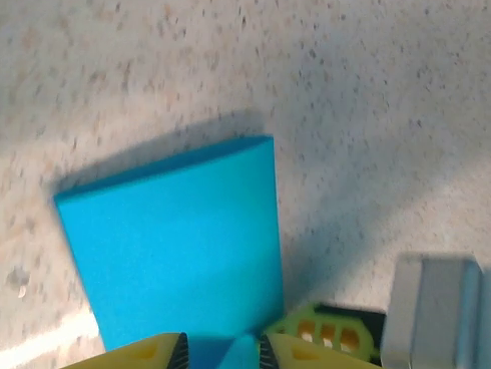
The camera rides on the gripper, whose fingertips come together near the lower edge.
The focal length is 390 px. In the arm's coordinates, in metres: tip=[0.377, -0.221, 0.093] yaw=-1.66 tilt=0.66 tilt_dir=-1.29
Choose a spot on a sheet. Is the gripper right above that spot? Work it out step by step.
Sheet: at (173, 240)
Where the gripper would land: (112, 258)
Gap right in the picture ≈ 0.026 m
Gap up in the picture ≈ 0.003 m
Picture right, in the arm's axes = (cos(yaw), sin(yaw)) = (cos(-1.66), sin(-1.66)) = (-0.089, -0.996)
Picture up, in the arm's axes = (-sin(yaw), cos(yaw)) = (0.996, -0.089)
Move = gap right * picture right + gap up * picture up = 0.026 * (-0.089, -0.996) + 0.003 * (0.996, -0.089) = (0.001, -0.026) m
Goal = tip + move = (0.377, -0.221) + (0.001, -0.026) = (0.378, -0.247) m
Length of the move = sqrt(0.001^2 + (-0.026)^2) = 0.026 m
Lined up (within 0.02 m)? 0.026 >= 0.02, so no
